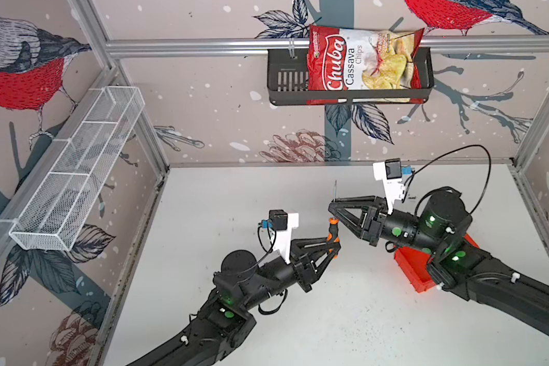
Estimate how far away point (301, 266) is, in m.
0.643
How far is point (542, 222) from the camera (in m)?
1.143
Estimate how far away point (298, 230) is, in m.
0.653
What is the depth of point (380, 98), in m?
0.905
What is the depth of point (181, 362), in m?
0.511
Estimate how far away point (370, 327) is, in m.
0.891
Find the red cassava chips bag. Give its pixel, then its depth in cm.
(356, 60), 88.8 cm
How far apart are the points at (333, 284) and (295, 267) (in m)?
0.349
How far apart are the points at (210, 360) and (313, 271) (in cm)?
21.8
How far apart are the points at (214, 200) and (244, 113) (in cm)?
27.8
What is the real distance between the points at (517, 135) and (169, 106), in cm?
108.4
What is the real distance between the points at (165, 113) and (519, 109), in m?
1.058
